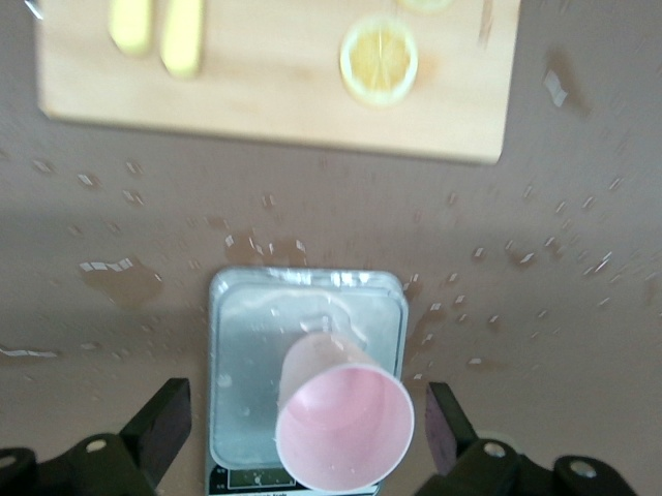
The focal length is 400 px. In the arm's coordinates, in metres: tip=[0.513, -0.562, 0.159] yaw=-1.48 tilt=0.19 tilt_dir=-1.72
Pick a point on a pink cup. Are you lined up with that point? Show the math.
Pink cup: at (345, 412)
Where the gripper would land: (287, 318)
Gap right in the picture ≈ 0.036 m
Gap up in the picture ≈ -0.061 m
Picture right, in the arm's axes = (cos(yaw), sin(yaw)) = (cos(-1.48), sin(-1.48)) = (0.091, -0.996)
Picture up, in the arm's axes = (-sin(yaw), cos(yaw)) = (0.996, 0.091)
Move = gap right * picture right + gap up * picture up = 0.036 * (0.091, -0.996) + (-0.061) * (0.996, 0.091) = (-0.057, -0.041) m
Target = tip + move = (0.513, -0.562) + (-0.057, -0.041) = (0.456, -0.603) m
Distance to move = sqrt((-0.057)^2 + (-0.041)^2) = 0.070 m
Lined up (within 0.02 m)? 0.070 >= 0.02, so no
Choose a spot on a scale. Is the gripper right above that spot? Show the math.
Scale: at (263, 307)
Where the gripper would land: (287, 318)
Gap right in the picture ≈ -0.016 m
Gap up in the picture ≈ 0.010 m
Picture right, in the arm's axes = (cos(yaw), sin(yaw)) = (cos(-1.48), sin(-1.48)) = (0.091, -0.996)
Picture up, in the arm's axes = (-sin(yaw), cos(yaw)) = (0.996, 0.091)
Move = gap right * picture right + gap up * picture up = -0.016 * (0.091, -0.996) + 0.010 * (0.996, 0.091) = (0.009, 0.017) m
Target = tip + move = (0.513, -0.562) + (0.009, 0.017) = (0.522, -0.545) m
Distance to move = sqrt(0.009^2 + 0.017^2) = 0.019 m
Lined up (within 0.02 m)? 0.019 < 0.02, so yes
